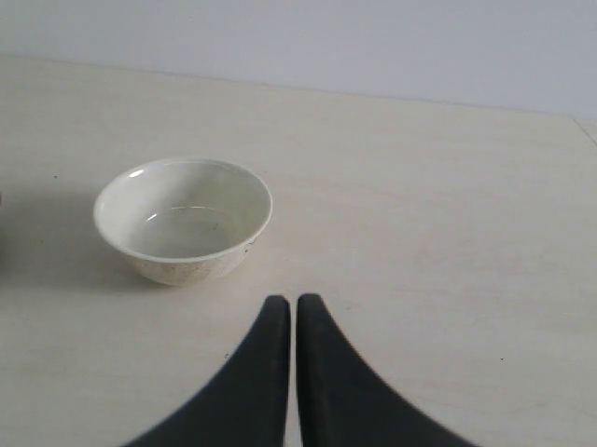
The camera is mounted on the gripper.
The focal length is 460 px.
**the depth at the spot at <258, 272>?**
~36.8 cm

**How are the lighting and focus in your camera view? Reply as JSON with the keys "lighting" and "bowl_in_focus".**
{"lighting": "soft and even", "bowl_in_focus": true}

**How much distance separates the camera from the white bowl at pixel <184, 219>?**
~39.9 cm

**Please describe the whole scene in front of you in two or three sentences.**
A white bowl that looks empty sits on a pale, light-coloured tabletop, with a plain pale surface behind the table. My dark gripper fingers reach in from the bottom of the view, close together and not holding anything visible. A small part of a dark object shows at the left edge.

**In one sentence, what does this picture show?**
It shows a white bowl on a pale tabletop, with your dark gripper fingers in the foreground.

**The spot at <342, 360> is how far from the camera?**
~8.4 cm

